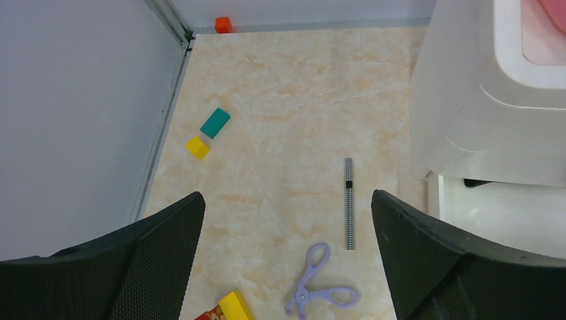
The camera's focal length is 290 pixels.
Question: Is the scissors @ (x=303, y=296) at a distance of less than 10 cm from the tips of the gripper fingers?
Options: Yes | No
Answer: No

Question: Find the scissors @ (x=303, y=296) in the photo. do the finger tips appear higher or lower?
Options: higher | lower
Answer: higher

